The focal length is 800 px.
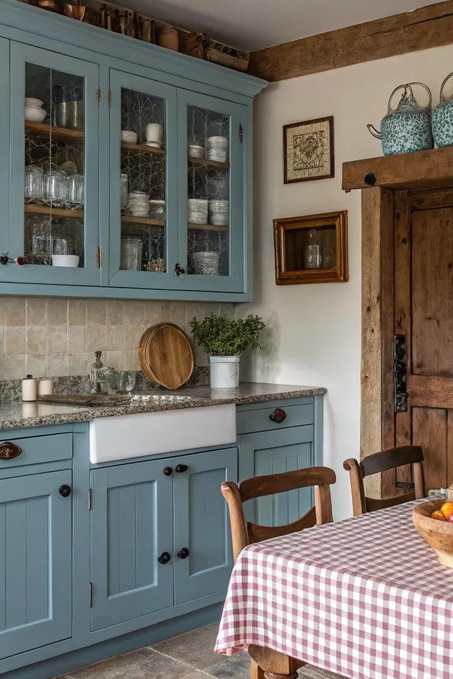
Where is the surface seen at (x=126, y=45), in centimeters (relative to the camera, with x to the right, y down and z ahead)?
(-42, -124, 338)

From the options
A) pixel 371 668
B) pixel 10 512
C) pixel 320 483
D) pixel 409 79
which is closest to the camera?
pixel 371 668

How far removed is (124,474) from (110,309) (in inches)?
39.1

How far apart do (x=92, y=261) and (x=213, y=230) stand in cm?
79

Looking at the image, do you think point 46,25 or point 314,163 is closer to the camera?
point 46,25

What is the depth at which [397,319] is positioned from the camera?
3.85 meters

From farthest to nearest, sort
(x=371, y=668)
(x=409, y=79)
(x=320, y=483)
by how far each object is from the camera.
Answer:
(x=409, y=79) → (x=320, y=483) → (x=371, y=668)

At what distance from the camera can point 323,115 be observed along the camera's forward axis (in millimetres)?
4079

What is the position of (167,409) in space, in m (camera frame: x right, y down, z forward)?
(-0.24, 0.28, 3.16)

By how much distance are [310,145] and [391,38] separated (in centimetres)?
64

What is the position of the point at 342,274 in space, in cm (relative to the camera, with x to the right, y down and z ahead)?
(57, -32, 395)

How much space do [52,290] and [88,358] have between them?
606 millimetres

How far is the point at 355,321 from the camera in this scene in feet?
12.9

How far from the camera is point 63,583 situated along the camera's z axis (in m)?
2.82

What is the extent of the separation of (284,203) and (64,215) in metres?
1.44

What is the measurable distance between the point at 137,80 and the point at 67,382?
1.35m

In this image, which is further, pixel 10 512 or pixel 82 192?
pixel 82 192

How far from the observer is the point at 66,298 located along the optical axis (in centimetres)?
352

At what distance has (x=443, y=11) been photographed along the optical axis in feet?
11.9

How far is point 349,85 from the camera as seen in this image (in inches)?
156

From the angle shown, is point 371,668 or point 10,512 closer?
point 371,668

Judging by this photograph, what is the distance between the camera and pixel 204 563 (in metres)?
3.38

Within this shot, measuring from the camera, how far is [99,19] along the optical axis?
342 centimetres
